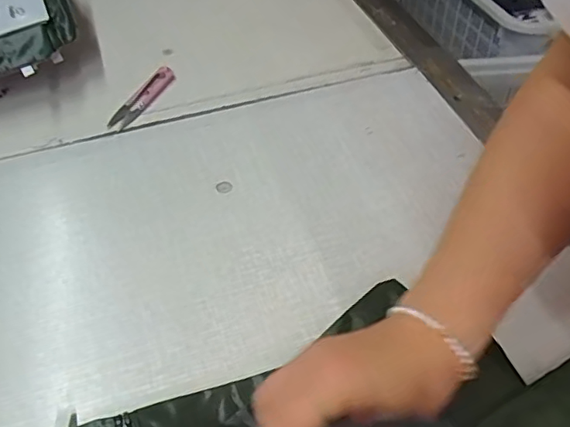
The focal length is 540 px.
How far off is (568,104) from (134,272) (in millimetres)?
315

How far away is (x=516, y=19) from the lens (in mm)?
1556

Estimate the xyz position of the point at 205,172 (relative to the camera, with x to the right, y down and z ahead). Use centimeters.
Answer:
(-7.2, -3.8, 48.9)

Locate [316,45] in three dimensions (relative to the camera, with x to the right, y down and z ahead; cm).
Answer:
(3.7, -20.3, 65.5)

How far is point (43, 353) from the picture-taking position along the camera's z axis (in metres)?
0.376

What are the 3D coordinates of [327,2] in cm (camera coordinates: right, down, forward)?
(5.7, -28.1, 72.5)

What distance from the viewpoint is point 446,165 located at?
19.32 inches

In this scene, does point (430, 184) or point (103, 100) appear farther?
point (103, 100)

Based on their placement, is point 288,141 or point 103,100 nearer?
point 288,141

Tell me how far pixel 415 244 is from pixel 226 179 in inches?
6.76

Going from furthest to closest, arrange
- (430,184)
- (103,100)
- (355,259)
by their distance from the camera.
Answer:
(103,100) → (430,184) → (355,259)

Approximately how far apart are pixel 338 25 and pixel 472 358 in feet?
1.629

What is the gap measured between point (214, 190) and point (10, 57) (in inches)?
10.21

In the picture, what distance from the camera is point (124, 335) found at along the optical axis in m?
0.384

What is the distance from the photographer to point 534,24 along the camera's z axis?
1.537 m

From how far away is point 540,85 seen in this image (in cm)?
33.7

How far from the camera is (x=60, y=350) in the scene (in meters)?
0.377

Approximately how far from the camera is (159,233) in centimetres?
44.3

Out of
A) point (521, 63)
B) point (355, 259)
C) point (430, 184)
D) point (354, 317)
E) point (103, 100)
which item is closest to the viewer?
point (354, 317)

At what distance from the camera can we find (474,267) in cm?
32.1

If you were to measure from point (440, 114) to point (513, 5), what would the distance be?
4.055 ft

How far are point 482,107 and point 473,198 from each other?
0.229m

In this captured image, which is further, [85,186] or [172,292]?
[85,186]
